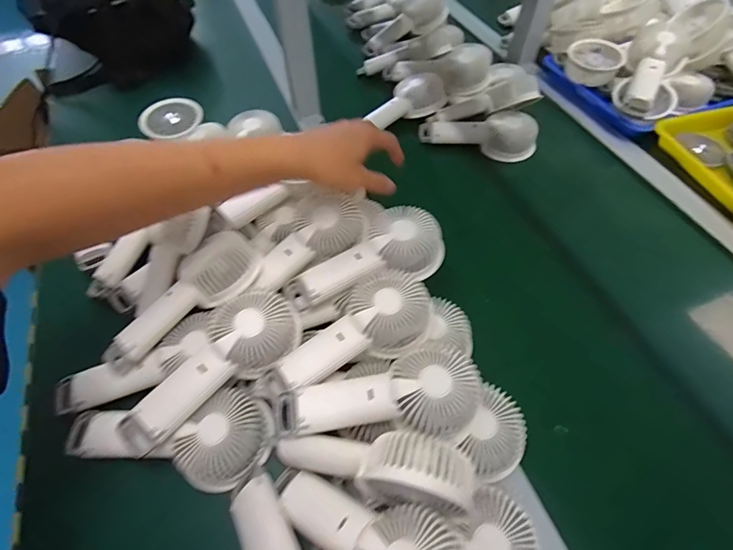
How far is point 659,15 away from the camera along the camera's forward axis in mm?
738

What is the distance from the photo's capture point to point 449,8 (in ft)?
2.534

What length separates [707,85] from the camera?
64.7cm

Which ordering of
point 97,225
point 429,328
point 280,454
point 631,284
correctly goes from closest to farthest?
1. point 97,225
2. point 280,454
3. point 429,328
4. point 631,284

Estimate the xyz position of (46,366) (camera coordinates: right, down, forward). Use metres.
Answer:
(-0.374, 0.107, 0.457)

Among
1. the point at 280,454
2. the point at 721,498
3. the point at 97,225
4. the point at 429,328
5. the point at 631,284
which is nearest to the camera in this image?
the point at 97,225

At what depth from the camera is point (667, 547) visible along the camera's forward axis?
0.619 metres

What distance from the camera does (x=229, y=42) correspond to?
0.974 meters

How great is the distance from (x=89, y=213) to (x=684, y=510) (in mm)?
900

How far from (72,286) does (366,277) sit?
1.280 feet

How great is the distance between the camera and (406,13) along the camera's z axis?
2.604 ft

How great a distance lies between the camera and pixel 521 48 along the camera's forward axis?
731mm

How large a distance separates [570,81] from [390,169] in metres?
0.355

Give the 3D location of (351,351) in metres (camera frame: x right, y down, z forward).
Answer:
(-0.014, 0.073, 0.374)

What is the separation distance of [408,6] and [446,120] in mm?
334

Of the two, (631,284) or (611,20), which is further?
(631,284)

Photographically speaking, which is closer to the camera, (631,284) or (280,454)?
(280,454)

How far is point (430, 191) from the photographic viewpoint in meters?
0.710

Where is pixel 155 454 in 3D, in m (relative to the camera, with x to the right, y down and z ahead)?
(-0.189, 0.160, 0.349)

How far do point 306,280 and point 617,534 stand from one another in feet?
2.406

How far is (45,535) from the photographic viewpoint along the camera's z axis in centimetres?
35.1

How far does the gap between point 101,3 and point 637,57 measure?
92.8 cm

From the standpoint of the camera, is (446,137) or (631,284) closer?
(446,137)
